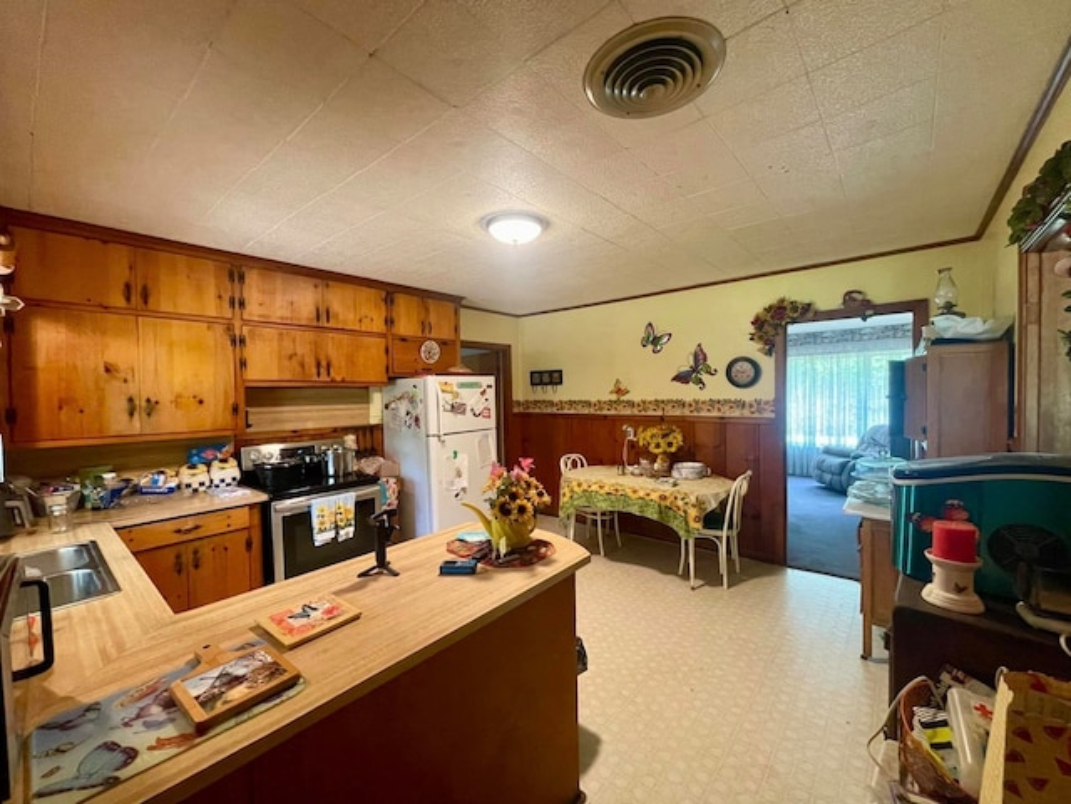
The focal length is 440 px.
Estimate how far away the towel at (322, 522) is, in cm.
299.8
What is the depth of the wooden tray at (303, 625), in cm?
112.7
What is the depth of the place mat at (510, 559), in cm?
155.4
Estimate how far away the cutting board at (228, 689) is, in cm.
87.8
